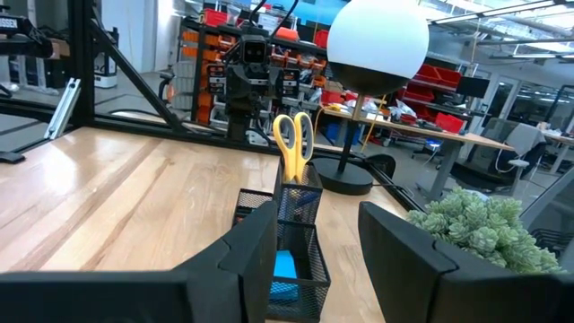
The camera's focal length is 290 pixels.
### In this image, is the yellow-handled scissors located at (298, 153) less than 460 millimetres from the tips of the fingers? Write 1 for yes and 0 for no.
1

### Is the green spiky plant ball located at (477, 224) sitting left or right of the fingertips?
right

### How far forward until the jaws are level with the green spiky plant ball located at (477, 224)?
~147 millimetres

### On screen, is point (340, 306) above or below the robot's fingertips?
below

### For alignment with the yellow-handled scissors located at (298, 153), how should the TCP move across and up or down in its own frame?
right: 3 millimetres; down: 70 millimetres

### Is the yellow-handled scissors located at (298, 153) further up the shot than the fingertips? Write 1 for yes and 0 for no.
1

